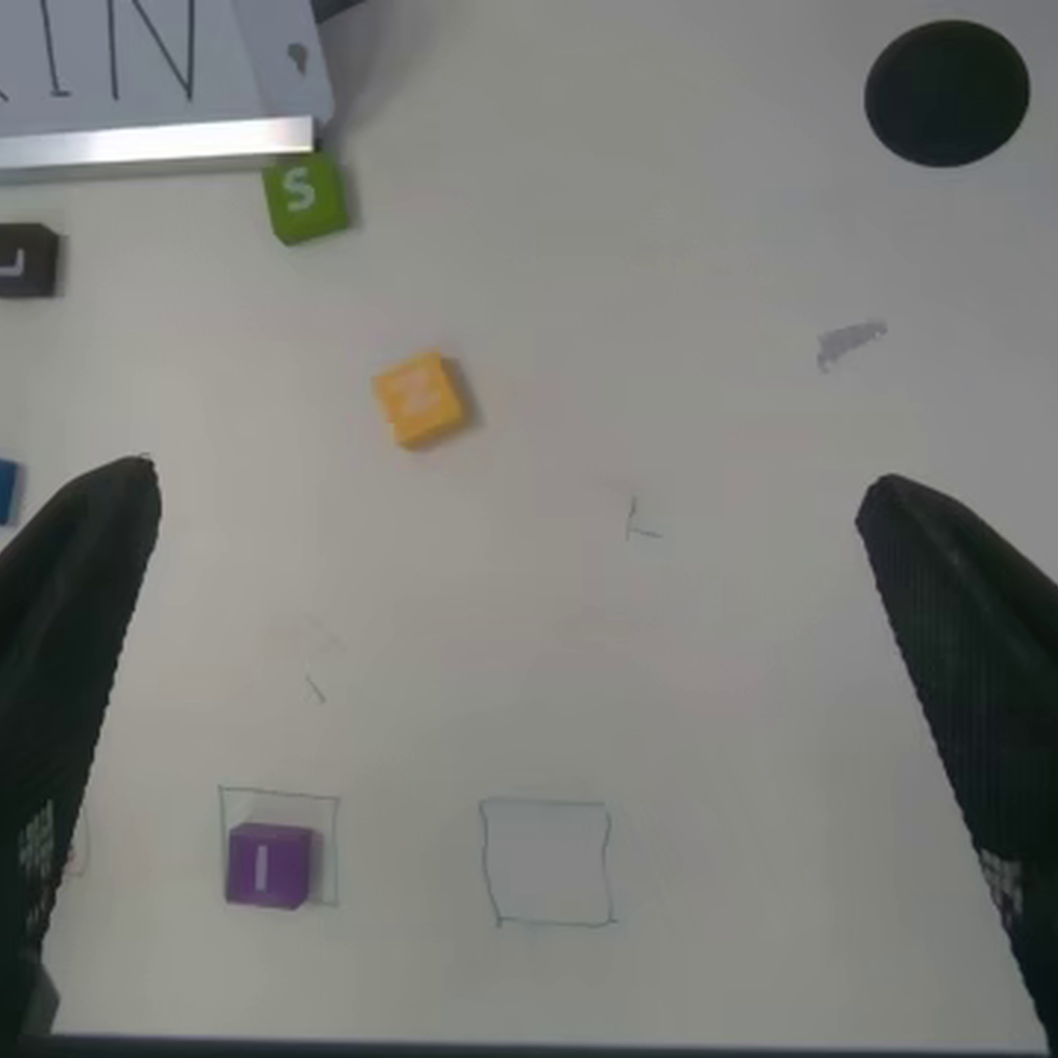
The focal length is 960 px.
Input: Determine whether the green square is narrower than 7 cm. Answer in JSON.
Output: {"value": true}
